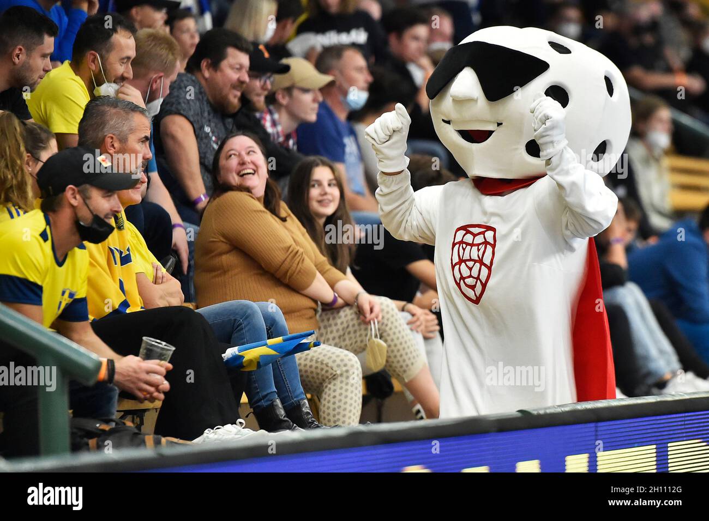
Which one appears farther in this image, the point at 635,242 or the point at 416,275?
the point at 635,242

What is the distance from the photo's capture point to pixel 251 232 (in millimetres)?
4637

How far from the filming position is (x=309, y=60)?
289 inches

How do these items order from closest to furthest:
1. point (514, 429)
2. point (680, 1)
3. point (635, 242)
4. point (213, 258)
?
point (514, 429), point (213, 258), point (635, 242), point (680, 1)

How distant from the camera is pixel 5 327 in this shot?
293cm

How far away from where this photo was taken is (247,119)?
5684 mm

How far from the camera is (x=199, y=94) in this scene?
5.25 m

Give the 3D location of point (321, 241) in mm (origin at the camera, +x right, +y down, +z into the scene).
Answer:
(-157, -89, 5262)

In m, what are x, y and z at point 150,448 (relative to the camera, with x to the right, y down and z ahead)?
(-0.52, 0.48, 2.82)

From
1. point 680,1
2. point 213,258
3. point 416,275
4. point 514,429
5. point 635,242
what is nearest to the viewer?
point 514,429

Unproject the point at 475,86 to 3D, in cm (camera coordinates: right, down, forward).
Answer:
(42, -61, 388)

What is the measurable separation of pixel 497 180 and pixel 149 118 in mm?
1424

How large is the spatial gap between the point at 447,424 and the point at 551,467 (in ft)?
1.46

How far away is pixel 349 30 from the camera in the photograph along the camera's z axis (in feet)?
25.3

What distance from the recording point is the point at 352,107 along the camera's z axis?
6.95 meters

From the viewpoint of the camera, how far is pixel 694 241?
7367mm

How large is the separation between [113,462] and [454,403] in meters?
1.56

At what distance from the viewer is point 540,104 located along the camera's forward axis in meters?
3.65

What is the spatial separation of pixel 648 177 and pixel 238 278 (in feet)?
19.9

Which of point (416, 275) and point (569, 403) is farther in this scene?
point (416, 275)

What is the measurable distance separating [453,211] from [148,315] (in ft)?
3.76

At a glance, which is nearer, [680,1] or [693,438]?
[693,438]

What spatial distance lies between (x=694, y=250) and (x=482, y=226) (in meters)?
3.87
